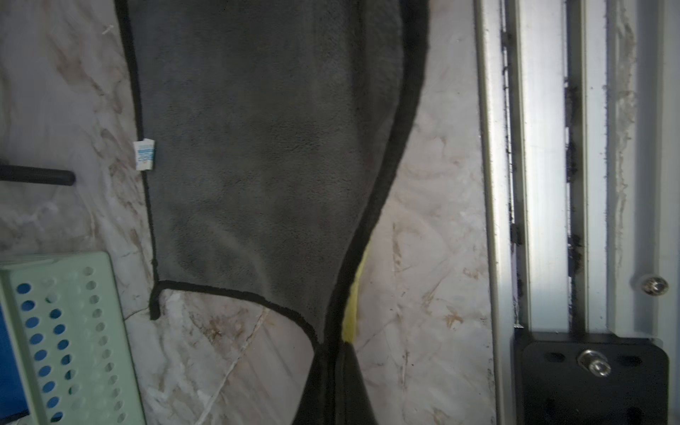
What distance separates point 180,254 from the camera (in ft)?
0.757

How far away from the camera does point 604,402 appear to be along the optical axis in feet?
0.456

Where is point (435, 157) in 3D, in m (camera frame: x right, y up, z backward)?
(0.066, 0.038, -0.159)

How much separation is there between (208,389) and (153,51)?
307 mm

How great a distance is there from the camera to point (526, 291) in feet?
0.506

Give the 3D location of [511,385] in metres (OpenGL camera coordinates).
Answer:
(0.120, -0.107, -0.163)

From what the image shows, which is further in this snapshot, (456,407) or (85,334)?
(85,334)

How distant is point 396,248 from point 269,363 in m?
0.154

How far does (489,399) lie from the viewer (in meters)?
0.169

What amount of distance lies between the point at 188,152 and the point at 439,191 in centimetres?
21.3

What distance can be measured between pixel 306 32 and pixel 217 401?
1.066 feet

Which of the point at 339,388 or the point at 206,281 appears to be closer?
the point at 339,388

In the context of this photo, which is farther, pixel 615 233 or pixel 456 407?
pixel 456 407

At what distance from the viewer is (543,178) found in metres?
0.144

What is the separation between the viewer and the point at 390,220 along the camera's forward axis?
0.566 ft

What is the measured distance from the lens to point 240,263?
8.38 inches

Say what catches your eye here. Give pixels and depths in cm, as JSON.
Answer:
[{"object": "dishcloth", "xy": [257, 147], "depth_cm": 19.3}]

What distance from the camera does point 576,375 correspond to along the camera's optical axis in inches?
5.66
